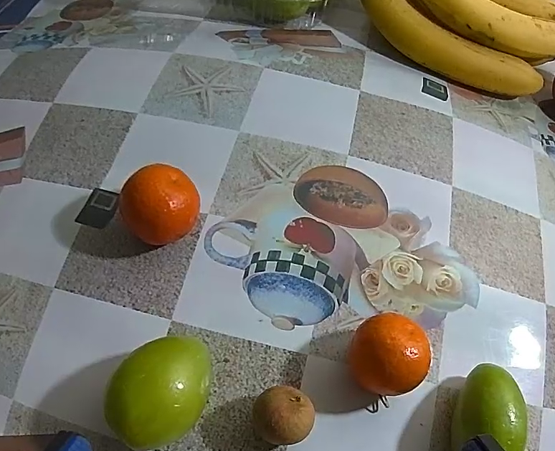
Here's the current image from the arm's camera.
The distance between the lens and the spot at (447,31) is 30 cm.
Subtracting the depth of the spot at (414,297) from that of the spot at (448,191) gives 4 cm.
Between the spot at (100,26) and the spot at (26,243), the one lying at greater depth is the spot at (100,26).
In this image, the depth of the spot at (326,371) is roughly 19 cm.
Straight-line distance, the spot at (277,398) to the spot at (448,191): 16 cm.
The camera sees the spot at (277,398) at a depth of 16 cm.
